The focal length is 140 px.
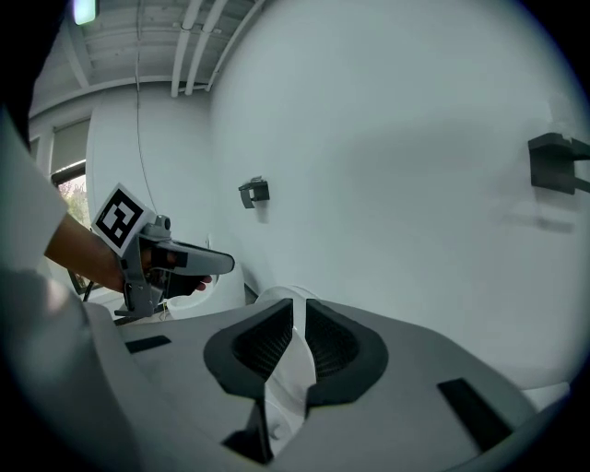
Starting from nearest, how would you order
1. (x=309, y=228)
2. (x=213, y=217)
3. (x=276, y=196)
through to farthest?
(x=309, y=228) < (x=276, y=196) < (x=213, y=217)

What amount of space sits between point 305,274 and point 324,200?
0.373 m

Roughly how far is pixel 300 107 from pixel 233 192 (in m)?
0.840

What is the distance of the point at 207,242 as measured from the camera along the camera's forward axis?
103.1 centimetres

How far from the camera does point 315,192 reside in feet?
1.656

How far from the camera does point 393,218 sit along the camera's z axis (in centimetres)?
33.6

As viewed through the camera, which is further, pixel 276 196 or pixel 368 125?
pixel 276 196

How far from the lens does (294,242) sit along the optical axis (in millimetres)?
674

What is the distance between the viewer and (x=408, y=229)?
12.24 inches

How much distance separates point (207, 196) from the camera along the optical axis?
4.623ft

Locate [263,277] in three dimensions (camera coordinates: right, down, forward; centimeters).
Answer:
(-26.3, 35.0, 106.5)

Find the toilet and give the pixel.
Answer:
(293, 369)

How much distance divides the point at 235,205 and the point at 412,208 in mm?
1148

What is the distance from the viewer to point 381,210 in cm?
35.6

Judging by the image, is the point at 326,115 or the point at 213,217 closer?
the point at 326,115

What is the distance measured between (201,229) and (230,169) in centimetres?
81.0

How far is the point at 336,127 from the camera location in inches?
14.55

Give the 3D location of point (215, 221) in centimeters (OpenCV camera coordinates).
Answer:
(-94.2, -13.0, 149.0)
